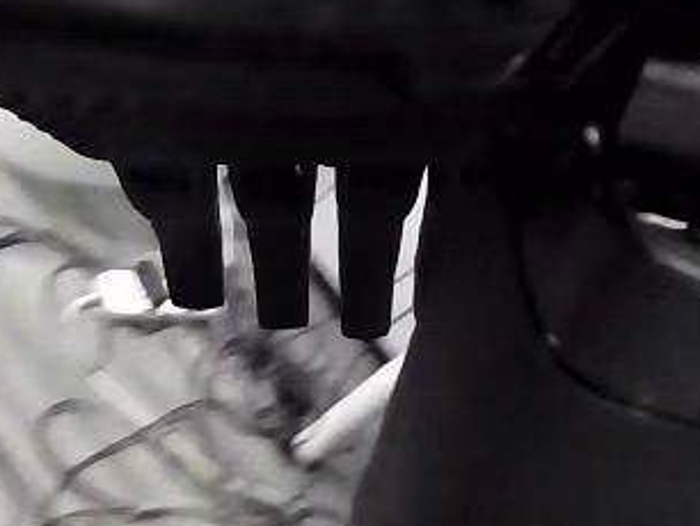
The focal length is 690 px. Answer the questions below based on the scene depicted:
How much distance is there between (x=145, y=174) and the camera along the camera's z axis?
0.10m

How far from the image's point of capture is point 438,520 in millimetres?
80

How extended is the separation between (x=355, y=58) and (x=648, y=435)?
42 mm

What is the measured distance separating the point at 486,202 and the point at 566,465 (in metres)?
0.03

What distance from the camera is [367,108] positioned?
6.5 cm

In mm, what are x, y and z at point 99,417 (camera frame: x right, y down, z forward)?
(-350, 217, 962)

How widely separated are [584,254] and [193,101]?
0.126ft

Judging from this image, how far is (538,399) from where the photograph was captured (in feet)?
0.22

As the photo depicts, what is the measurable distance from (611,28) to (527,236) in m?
0.02

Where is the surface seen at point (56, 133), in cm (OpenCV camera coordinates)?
(-3.2, -1.3, 8.0)

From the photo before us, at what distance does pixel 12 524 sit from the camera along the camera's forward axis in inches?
30.45

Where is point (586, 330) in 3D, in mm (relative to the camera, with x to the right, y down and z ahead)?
(22, 6, 62)

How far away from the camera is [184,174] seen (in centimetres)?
10.2

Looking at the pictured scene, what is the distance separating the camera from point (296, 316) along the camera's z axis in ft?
0.43

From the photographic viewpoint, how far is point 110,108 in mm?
71

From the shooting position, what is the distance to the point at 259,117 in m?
0.07

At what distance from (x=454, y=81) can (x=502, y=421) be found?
0.110 feet
